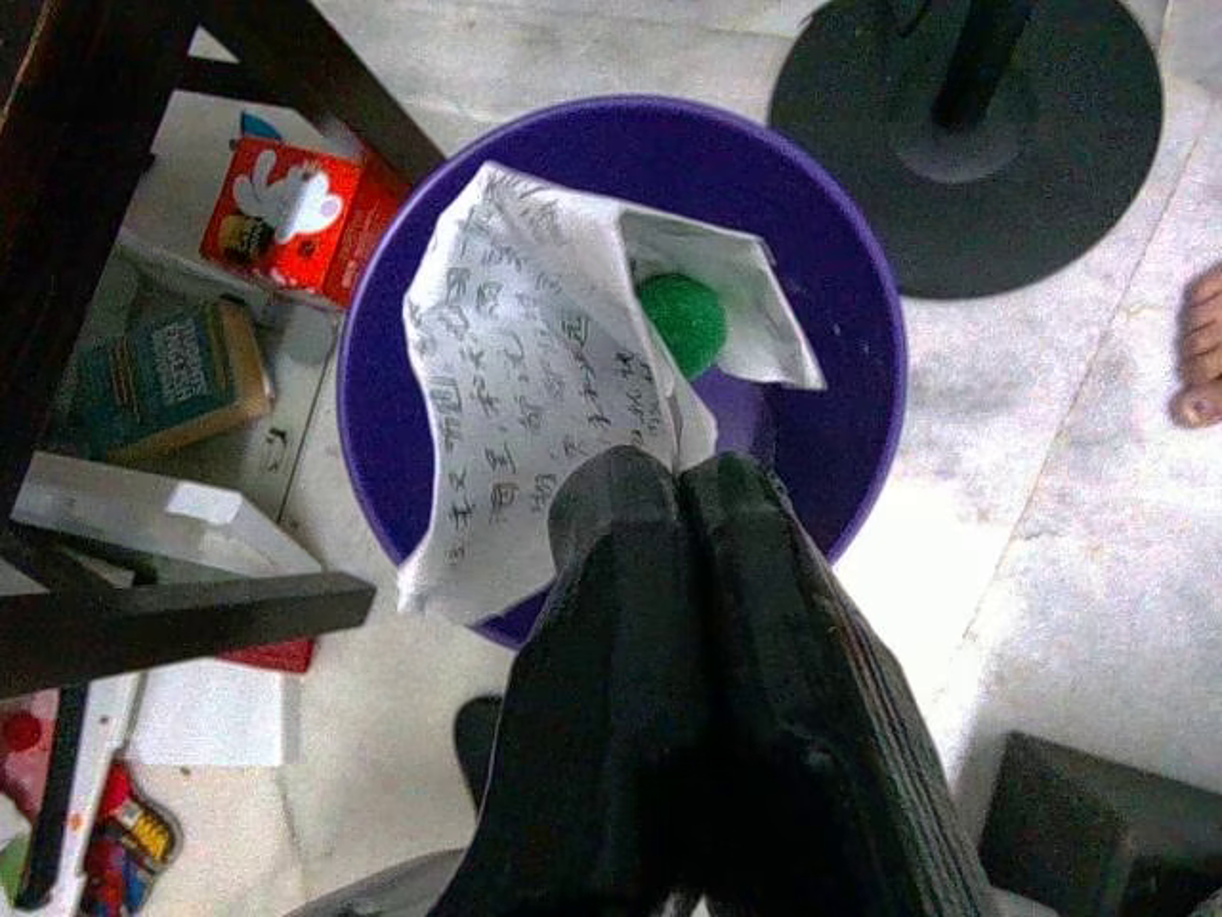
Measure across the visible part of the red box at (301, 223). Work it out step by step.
Real span ≈ 11.4 cm
Opposite edges: (278, 288), (326, 155)
Span in the image = √((326 - 278)² + (288 - 155)²) = 141 px
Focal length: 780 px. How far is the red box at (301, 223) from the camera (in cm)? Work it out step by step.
Distance from the camera = focal length × real span / span in the image = 780 × 11.4 / 141 = 63.1 cm
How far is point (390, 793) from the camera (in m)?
0.684
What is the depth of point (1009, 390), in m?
0.613
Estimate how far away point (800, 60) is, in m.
0.655
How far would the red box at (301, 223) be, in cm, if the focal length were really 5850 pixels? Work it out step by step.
Distance from the camera = focal length × real span / span in the image = 5850 × 11.4 / 141 = 473.0 cm
